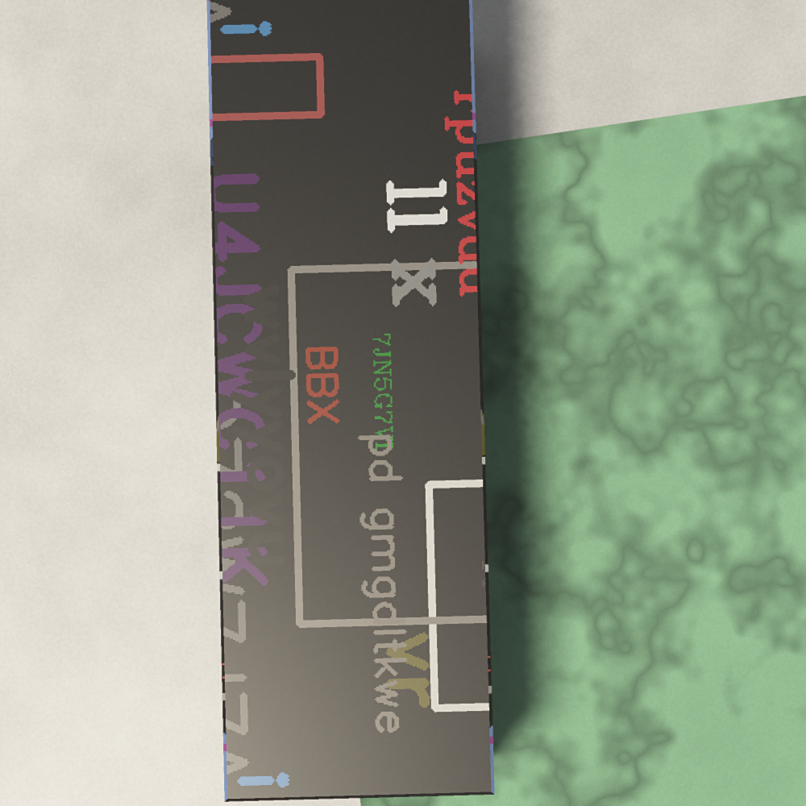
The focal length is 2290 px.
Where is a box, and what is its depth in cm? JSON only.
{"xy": [349, 400], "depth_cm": 55.4}
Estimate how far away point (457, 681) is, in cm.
55.1
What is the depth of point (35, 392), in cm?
62.7
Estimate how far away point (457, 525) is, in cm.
55.3
